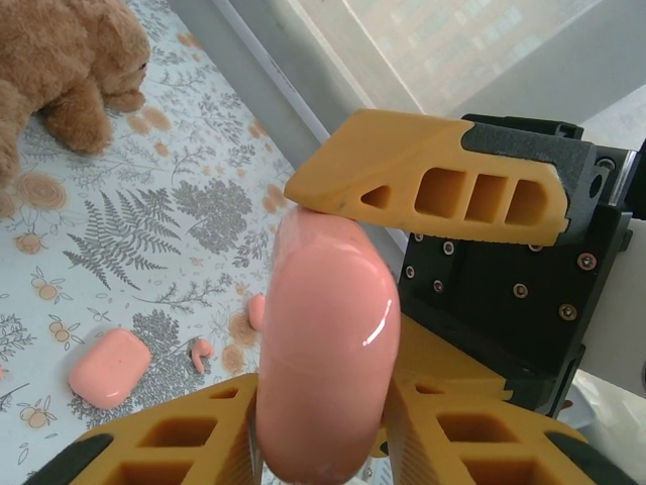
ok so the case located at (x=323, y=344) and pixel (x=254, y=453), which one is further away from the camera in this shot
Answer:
I think pixel (x=254, y=453).
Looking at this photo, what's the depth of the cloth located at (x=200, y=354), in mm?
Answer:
382 mm from the camera.
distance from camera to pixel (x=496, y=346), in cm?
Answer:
Pixel (x=496, y=346) sits about 13.3 cm away.
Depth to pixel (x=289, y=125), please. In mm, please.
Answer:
Looks like 856 mm.
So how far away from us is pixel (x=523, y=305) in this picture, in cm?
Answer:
12.7 cm from the camera.
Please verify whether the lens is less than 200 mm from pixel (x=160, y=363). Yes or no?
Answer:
no
